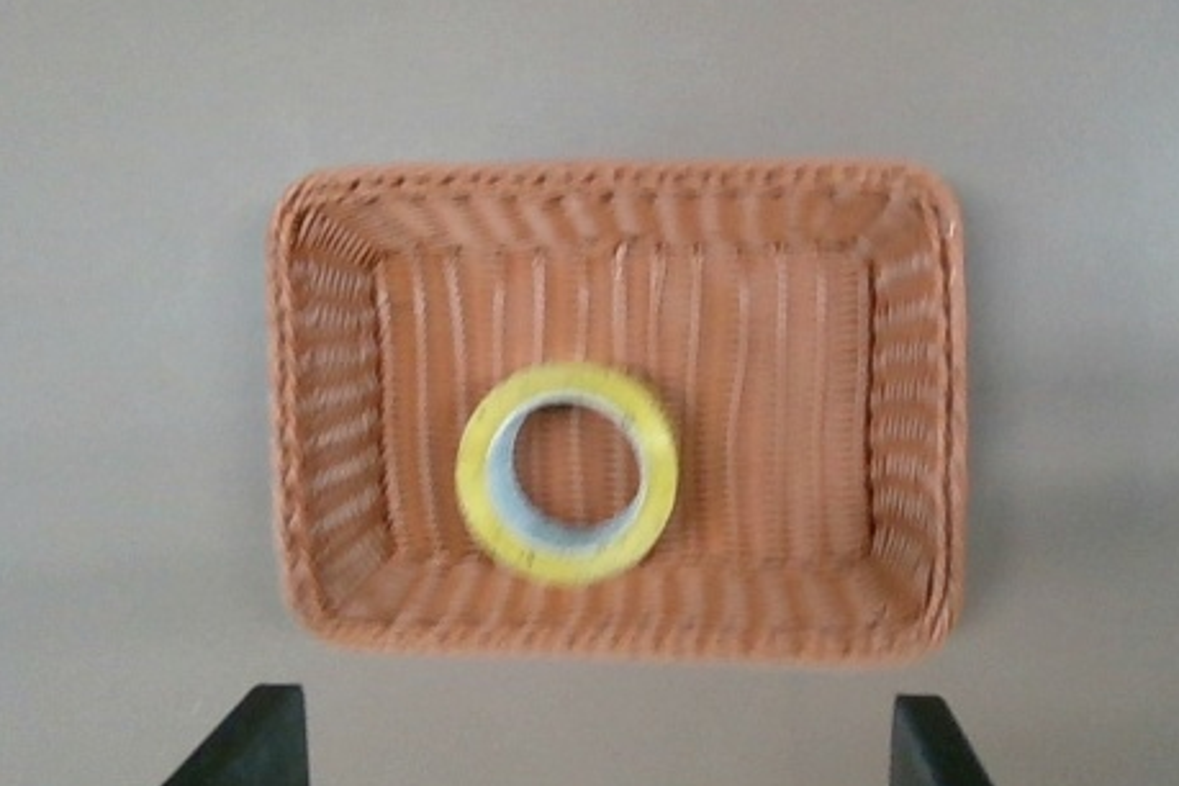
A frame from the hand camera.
- which is narrower irl: the brown basket located at [784, 299] or the tape?
A: the tape B: the brown basket
- A
- Toward the brown basket located at [784, 299]: must the tape shift left or right in the frame?
A: left B: right
- B
- To drag the tape across to the brown basket located at [784, 299], does it go up or down in the image?
A: down B: up
- B
